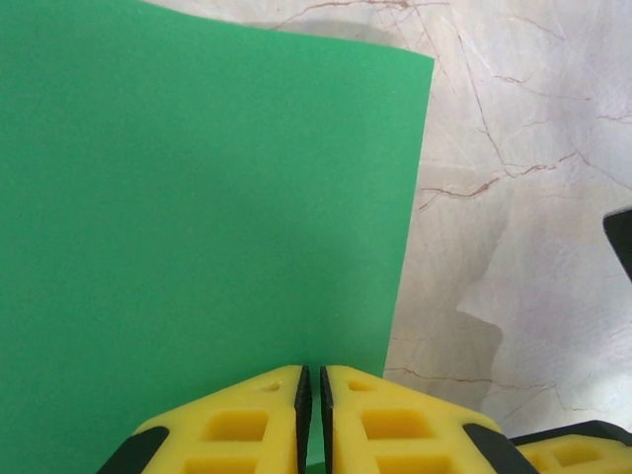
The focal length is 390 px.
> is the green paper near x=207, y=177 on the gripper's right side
No
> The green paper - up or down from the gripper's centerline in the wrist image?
Up
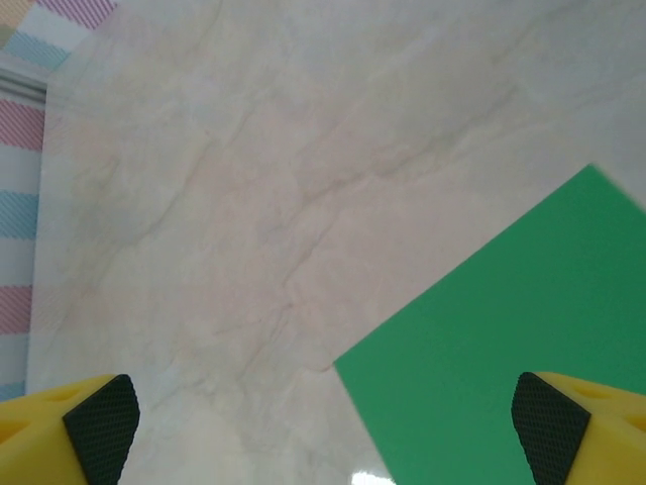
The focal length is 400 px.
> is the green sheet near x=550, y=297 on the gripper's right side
Yes
